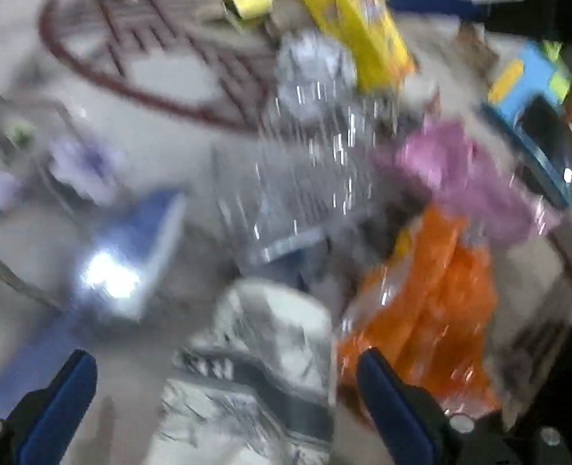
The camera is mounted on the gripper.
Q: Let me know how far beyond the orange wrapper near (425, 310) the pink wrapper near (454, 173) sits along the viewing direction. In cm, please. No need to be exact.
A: About 3 centimetres.
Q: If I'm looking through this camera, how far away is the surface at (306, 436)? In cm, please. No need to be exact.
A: 10 centimetres from the camera.
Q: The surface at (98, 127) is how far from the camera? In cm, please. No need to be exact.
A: Roughly 19 centimetres from the viewpoint.
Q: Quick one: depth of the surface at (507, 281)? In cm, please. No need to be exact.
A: Close to 25 centimetres.
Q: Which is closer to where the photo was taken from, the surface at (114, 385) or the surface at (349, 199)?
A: The surface at (114, 385), by the look of it.
